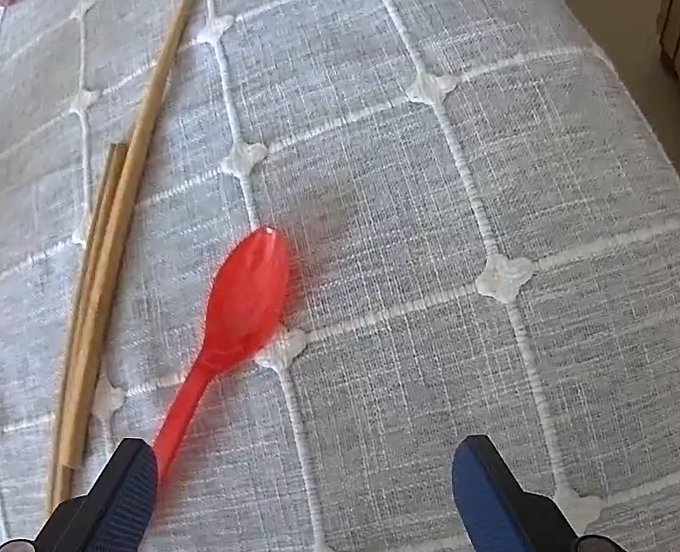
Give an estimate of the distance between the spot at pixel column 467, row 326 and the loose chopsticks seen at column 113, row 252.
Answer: The segment joining the spot at pixel column 467, row 326 and the loose chopsticks seen at column 113, row 252 has a length of 0.130 m.
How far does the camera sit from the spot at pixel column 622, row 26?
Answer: In camera coordinates, the spot at pixel column 622, row 26 has a depth of 0.482 m.
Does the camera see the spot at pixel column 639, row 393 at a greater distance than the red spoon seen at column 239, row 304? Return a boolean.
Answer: False
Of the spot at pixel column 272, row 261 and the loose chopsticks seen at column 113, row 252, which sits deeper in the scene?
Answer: Comparing how far the spot at pixel column 272, row 261 and the loose chopsticks seen at column 113, row 252 are from the camera, the farther is the loose chopsticks seen at column 113, row 252.
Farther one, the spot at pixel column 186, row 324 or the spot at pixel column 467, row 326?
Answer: Between the spot at pixel column 186, row 324 and the spot at pixel column 467, row 326, the greater distance from the camera belongs to the spot at pixel column 186, row 324.
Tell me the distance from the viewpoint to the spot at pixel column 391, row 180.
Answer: The spot at pixel column 391, row 180 has a depth from the camera of 0.172 m.
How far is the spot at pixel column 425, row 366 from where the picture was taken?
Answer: The camera is separated from the spot at pixel column 425, row 366 by 0.153 m.
